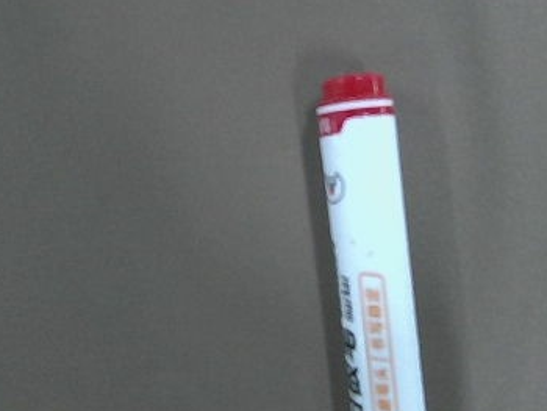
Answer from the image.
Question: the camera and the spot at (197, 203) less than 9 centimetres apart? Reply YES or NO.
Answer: NO

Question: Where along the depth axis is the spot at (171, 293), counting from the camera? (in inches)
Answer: Somewhere near 6.0 inches.

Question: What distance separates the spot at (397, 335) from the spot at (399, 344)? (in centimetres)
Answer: 0.2 centimetres or so.

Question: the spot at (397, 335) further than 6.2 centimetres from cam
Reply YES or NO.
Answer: YES

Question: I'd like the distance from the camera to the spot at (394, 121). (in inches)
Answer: I'd estimate 5.8 inches.

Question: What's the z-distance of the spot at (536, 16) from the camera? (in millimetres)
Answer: That's 145 millimetres.

